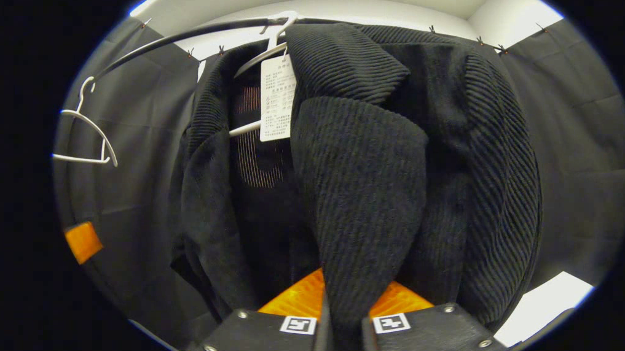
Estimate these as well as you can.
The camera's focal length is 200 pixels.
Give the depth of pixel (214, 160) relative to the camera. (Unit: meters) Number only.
0.175

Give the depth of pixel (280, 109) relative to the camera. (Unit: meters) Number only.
0.168

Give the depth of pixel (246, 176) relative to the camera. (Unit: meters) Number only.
0.199

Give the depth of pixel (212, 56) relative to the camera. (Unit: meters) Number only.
1.002

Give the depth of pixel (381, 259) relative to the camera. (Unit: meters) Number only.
0.076

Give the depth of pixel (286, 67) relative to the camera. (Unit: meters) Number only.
0.162

